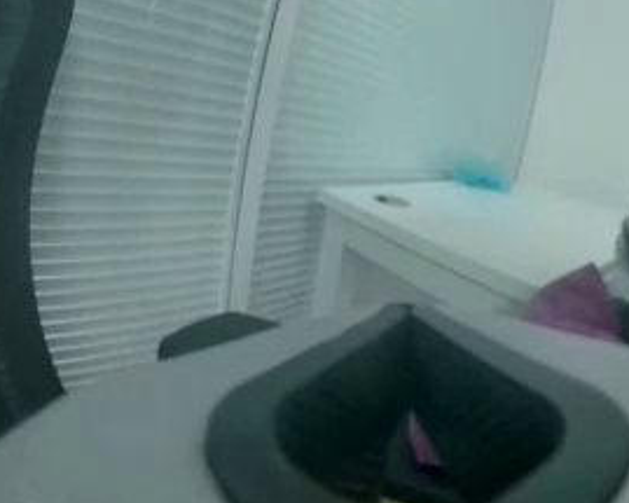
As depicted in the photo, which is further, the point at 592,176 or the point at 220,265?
the point at 592,176

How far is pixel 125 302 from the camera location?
1.750ft

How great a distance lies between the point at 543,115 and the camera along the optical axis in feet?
3.58

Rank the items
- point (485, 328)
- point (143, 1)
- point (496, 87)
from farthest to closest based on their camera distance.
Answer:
point (496, 87), point (143, 1), point (485, 328)

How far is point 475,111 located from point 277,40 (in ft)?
2.18

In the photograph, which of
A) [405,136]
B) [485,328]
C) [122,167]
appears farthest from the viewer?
[405,136]

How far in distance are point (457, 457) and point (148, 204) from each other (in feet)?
1.61

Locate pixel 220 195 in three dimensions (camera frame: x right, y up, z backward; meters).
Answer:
(-0.145, 0.081, -0.548)

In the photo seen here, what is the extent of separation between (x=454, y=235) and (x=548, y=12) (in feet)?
3.74

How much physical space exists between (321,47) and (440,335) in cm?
55.2

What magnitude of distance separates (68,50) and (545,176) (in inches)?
55.75

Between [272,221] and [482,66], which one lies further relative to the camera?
[482,66]

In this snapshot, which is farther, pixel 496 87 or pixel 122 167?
pixel 496 87

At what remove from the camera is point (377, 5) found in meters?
0.53

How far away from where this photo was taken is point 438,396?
102 mm

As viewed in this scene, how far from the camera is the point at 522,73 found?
951 millimetres

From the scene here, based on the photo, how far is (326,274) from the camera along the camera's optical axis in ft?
2.13

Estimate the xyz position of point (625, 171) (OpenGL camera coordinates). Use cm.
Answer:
(109.4, 20.8, -94.0)

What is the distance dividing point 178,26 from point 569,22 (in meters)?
1.42

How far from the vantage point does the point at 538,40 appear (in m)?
0.95

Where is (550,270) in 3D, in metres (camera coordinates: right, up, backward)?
(0.308, -0.043, -0.418)

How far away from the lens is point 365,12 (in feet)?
1.74

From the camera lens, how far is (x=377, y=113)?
0.66 m
